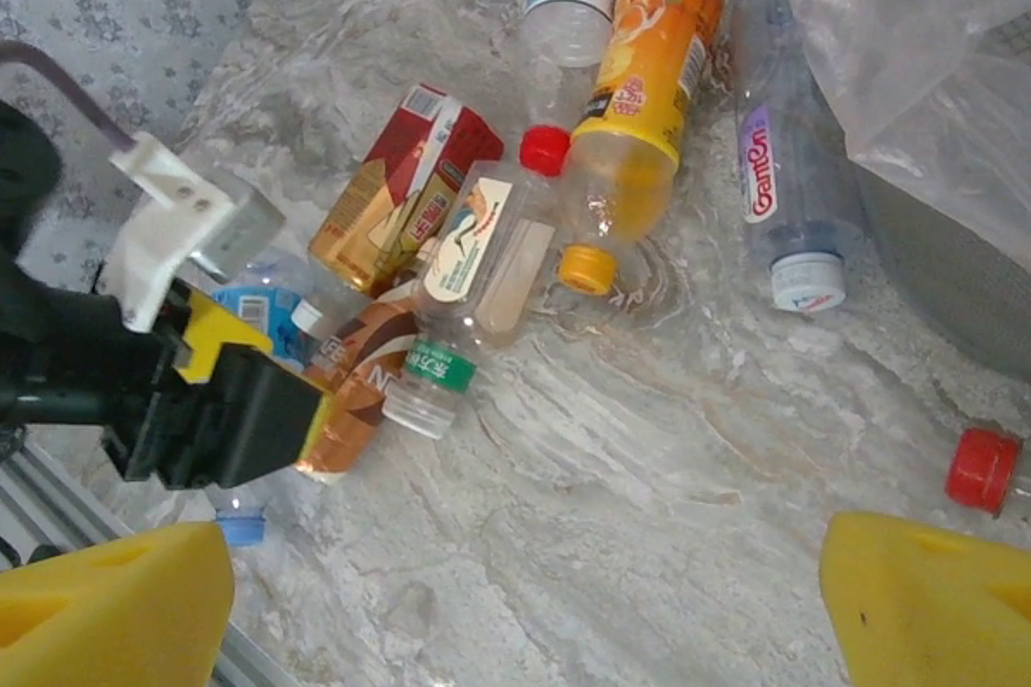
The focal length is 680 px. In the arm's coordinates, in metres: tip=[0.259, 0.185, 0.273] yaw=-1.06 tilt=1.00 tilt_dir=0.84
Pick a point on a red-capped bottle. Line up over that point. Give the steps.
Red-capped bottle: pixel (985, 470)
Where the gripper would land: (788, 608)
Gap right in the image: about 0.083 m
Gap up in the image: about 0.042 m
Image right, in the arm's axes = (cos(yaw), sin(yaw)) = (cos(-1.06), sin(-1.06)) = (0.489, -0.872)
Image up, in the arm's axes = (-sin(yaw), cos(yaw)) = (0.872, 0.489)
Move = gap right * image right + gap up * image up = 0.083 * (0.489, -0.872) + 0.042 * (0.872, 0.489) = (0.077, -0.052) m
Goal = tip + move = (0.259, 0.185) + (0.077, -0.052) = (0.336, 0.133) m
Length of the move = sqrt(0.077^2 + (-0.052)^2) = 0.093 m
Lined up before the move (within 0.02 m)? 0.093 >= 0.02, so no
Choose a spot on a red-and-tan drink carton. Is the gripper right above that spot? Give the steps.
Red-and-tan drink carton: pixel (404, 190)
Where the gripper would land: (788, 608)
Gap right in the image: about -0.175 m
Gap up in the image: about 0.244 m
Image right, in the arm's axes = (cos(yaw), sin(yaw)) = (cos(-1.06), sin(-1.06)) = (0.489, -0.872)
Image up, in the arm's axes = (-sin(yaw), cos(yaw)) = (0.872, 0.489)
Move = gap right * image right + gap up * image up = -0.175 * (0.489, -0.872) + 0.244 * (0.872, 0.489) = (0.127, 0.272) m
Goal = tip + move = (0.259, 0.185) + (0.127, 0.272) = (0.386, 0.457) m
Length of the move = sqrt(0.127^2 + 0.272^2) = 0.300 m
Lined up (within 0.02 m)? 0.300 >= 0.02, so no
